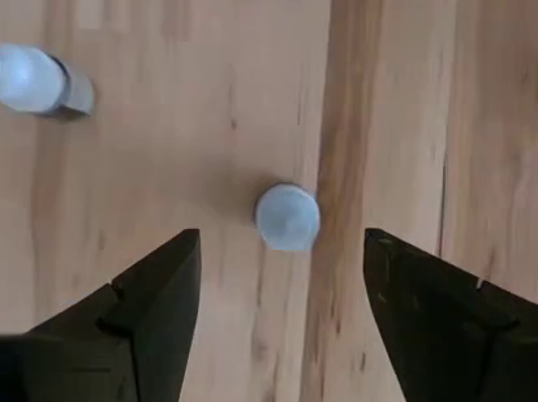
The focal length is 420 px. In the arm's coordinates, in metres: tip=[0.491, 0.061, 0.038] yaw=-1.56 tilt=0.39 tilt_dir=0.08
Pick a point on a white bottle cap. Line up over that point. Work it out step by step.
White bottle cap: pixel (287, 212)
Spot straight below the gripper: (283, 244)
Gap right in the picture ≈ 0.001 m
Gap up in the picture ≈ 0.008 m
Picture right, in the arm's axes = (cos(yaw), sin(yaw)) = (cos(-1.56), sin(-1.56)) = (0.011, -1.000)
Picture up, in the arm's axes = (-sin(yaw), cos(yaw)) = (1.000, 0.011)
Move = gap right · picture right + gap up · picture up = 0.001 · (0.011, -1.000) + 0.008 · (1.000, 0.011) = (0.008, -0.001) m
Goal = tip + move = (0.491, 0.061) + (0.008, -0.001) = (0.499, 0.060) m
Distance to move = √(0.008² + (-0.001)²) = 0.008 m
Lined up already (within 0.02 m)? 0.008 < 0.02, so yes
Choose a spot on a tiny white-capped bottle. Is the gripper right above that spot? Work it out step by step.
Tiny white-capped bottle: pixel (24, 76)
Spot straight below the gripper: (283, 244)
Gap right in the picture ≈ -0.067 m
Gap up in the picture ≈ 0.044 m
Picture right, in the arm's axes = (cos(yaw), sin(yaw)) = (cos(-1.56), sin(-1.56)) = (0.011, -1.000)
Picture up, in the arm's axes = (-sin(yaw), cos(yaw)) = (1.000, 0.011)
Move = gap right · picture right + gap up · picture up = -0.067 · (0.011, -1.000) + 0.044 · (1.000, 0.011) = (0.043, 0.067) m
Goal = tip + move = (0.491, 0.061) + (0.043, 0.067) = (0.534, 0.128) m
Distance to move = √(0.043² + 0.067²) = 0.080 m
Lined up (within 0.02 m)? 0.080 ≥ 0.02, so no
